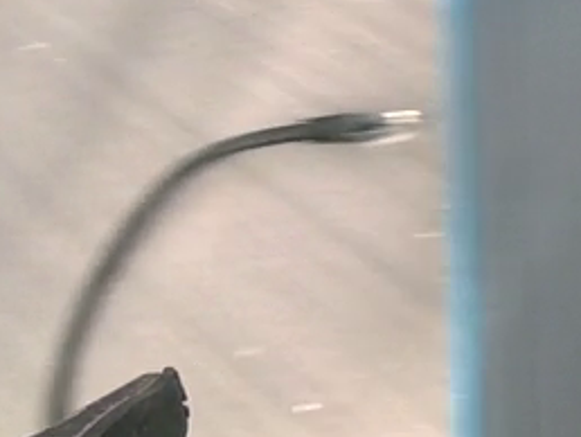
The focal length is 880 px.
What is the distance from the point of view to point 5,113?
0.46 metres

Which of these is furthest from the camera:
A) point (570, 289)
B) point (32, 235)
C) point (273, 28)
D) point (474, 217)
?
point (32, 235)

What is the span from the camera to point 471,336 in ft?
0.82

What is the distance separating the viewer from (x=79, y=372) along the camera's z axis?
39.1 centimetres

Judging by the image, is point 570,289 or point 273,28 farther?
point 273,28

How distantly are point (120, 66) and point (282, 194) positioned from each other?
114 millimetres

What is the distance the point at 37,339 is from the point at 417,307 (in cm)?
18.9

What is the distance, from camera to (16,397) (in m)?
0.41

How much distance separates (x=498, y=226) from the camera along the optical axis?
25.4cm

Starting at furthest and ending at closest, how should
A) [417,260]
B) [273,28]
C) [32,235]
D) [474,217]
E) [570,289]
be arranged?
1. [32,235]
2. [273,28]
3. [417,260]
4. [474,217]
5. [570,289]

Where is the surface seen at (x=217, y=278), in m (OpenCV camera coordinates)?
(-0.028, 0.024, 0.361)

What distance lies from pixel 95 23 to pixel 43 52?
0.03 metres

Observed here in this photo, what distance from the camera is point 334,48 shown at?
0.35 m

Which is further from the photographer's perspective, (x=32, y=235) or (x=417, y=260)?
(x=32, y=235)

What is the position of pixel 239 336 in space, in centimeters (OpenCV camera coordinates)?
(-1.9, 4.7, 34.9)

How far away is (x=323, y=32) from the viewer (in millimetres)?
359

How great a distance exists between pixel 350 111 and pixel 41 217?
0.17 metres

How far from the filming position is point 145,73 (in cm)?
40.8

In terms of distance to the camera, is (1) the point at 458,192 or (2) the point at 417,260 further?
(2) the point at 417,260

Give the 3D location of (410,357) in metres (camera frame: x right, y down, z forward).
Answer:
(0.042, 0.049, 0.306)

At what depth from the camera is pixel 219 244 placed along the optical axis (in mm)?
364

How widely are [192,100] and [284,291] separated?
9.9 cm
